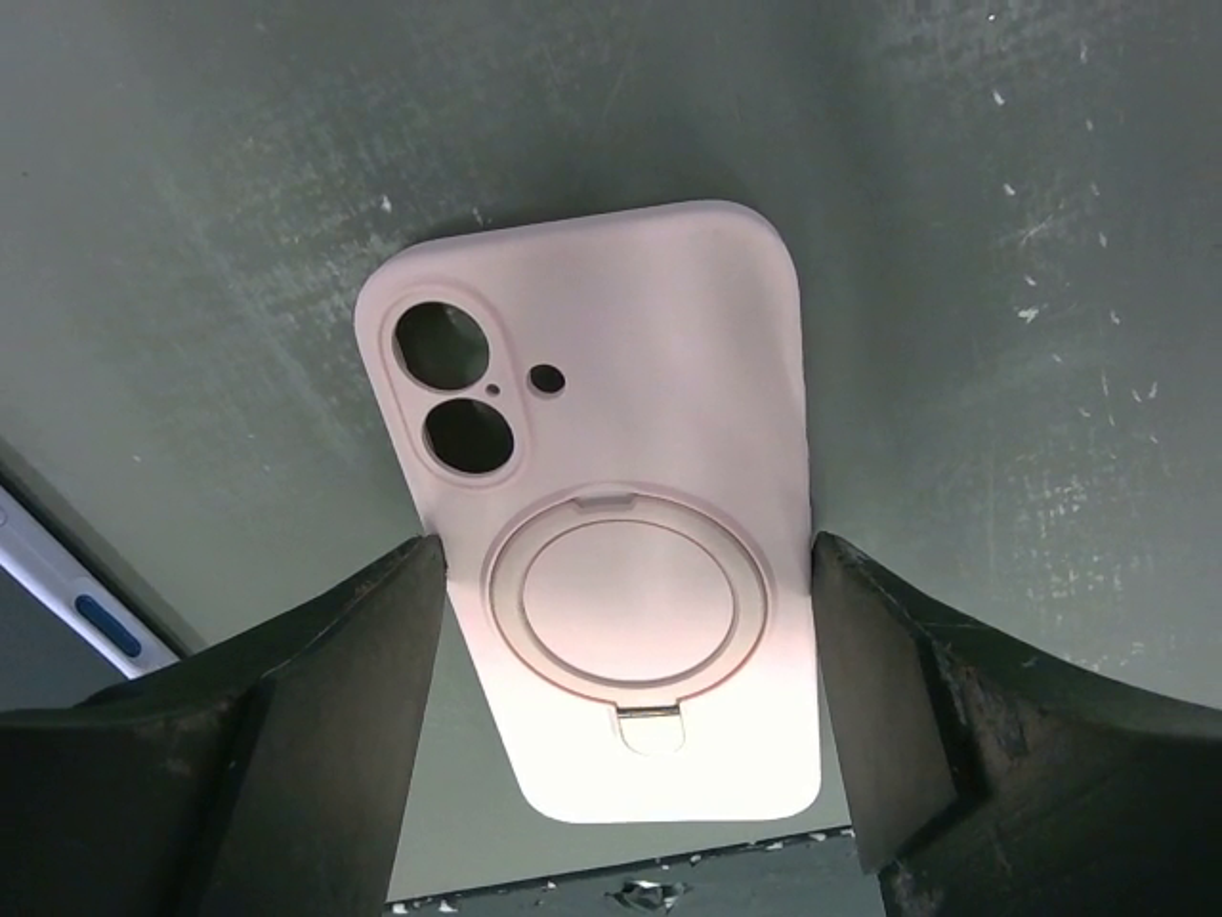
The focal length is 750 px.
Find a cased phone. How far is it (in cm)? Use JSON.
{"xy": [587, 381], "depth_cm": 12.7}
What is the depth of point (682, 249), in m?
0.12
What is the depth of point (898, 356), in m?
0.13
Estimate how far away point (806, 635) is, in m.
0.15
